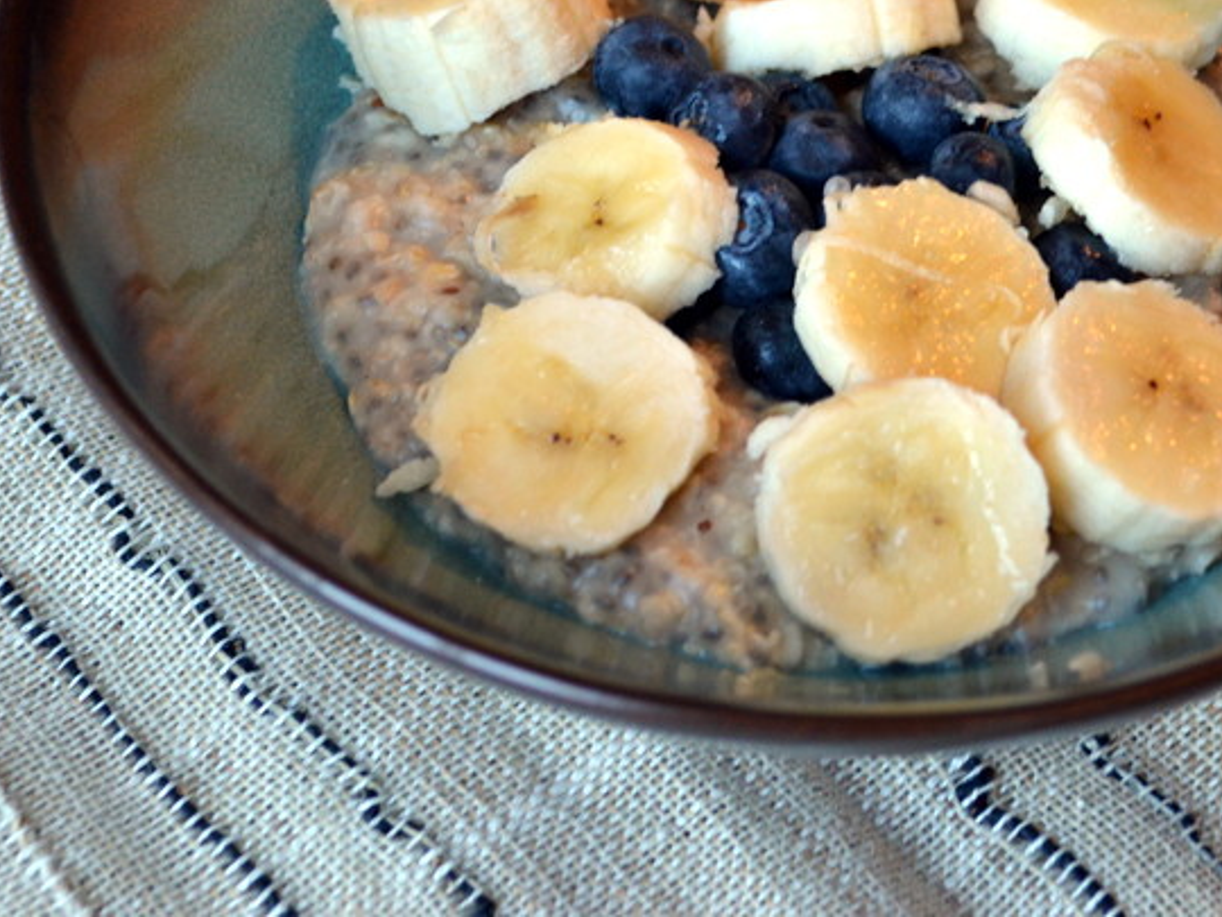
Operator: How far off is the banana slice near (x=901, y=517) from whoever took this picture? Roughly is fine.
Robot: Approximately 24 centimetres
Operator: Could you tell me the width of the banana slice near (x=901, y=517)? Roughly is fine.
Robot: Approximately 3 centimetres
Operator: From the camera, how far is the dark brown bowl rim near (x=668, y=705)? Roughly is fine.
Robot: Approximately 21 centimetres
